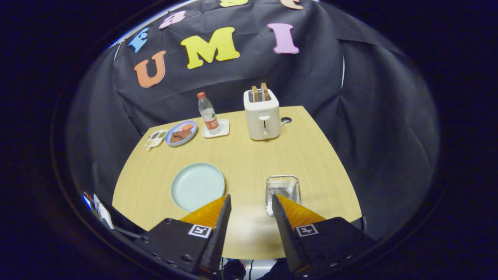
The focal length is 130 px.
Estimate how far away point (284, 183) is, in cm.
29.9
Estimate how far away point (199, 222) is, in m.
0.073
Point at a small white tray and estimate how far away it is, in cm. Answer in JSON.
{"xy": [223, 123], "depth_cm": 64.4}
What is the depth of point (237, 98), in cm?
79.1
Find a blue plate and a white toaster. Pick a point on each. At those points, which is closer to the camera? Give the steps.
Blue plate: at (177, 127), depth ≈ 64.2 cm
White toaster: at (262, 111), depth ≈ 41.7 cm
Compare the depths: 41.7 < 64.2
Answer: white toaster
